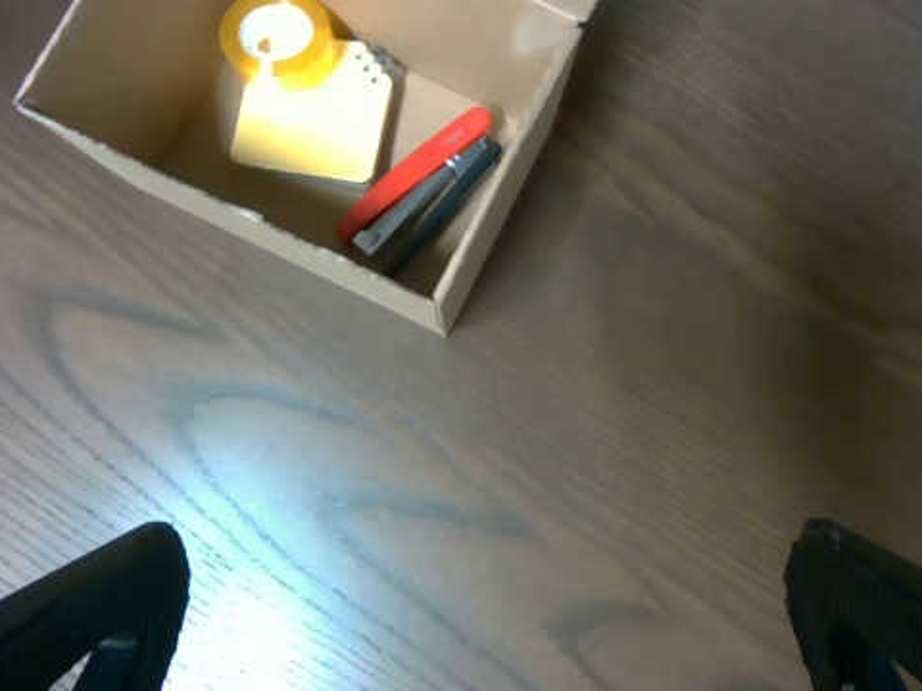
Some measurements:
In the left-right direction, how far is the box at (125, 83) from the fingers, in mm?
left: 169 mm
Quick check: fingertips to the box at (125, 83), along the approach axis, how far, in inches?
9.6 in
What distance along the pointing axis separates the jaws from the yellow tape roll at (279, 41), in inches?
11.7 in
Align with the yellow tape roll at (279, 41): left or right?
left
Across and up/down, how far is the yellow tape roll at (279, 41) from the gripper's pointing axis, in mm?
left: 110 mm / up: 80 mm
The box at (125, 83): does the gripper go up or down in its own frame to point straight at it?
up
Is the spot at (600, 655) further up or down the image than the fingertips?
down
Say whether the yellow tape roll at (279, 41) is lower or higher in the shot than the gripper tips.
higher
